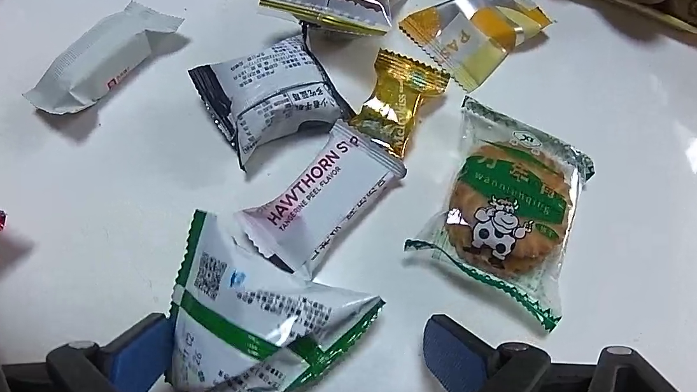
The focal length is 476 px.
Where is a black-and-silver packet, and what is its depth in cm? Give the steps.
Pixel: (272, 100)
Opposite edges: (215, 122), (321, 66)
Size in pixels = √((321 - 215)² + (122 - 66)²) = 120 px
Real size ≈ 5.1 cm
Depth = focal length × real size / size in pixels = 476 × 5.1 / 120 = 20.2 cm
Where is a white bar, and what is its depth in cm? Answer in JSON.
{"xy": [101, 62], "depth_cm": 20.1}
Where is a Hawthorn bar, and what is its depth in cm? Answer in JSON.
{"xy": [323, 196], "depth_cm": 17.8}
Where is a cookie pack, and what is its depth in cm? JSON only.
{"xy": [508, 202], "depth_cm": 16.6}
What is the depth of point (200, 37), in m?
0.232
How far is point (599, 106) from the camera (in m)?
0.212
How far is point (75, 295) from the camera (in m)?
0.178
